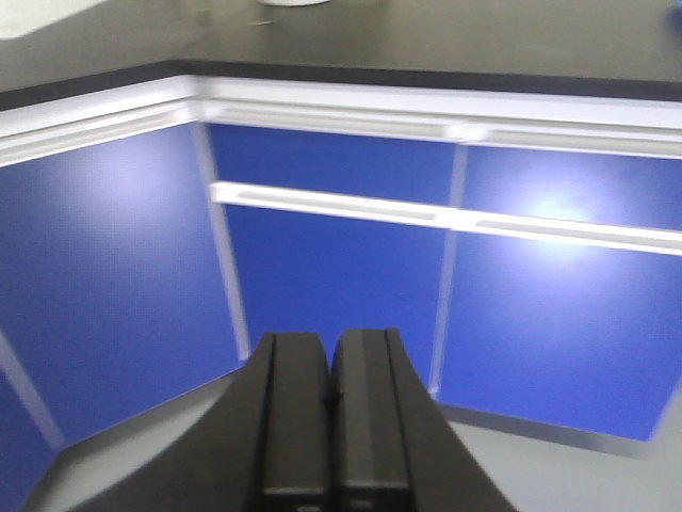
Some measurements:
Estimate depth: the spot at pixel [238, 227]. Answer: about 91.1 cm
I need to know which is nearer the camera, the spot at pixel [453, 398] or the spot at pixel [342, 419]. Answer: the spot at pixel [342, 419]
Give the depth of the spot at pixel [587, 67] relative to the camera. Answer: about 62.8 cm
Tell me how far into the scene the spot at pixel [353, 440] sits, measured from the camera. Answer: about 8.1 cm
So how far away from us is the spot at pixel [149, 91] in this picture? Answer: about 72.6 cm
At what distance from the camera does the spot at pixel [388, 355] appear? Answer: about 10.5 cm
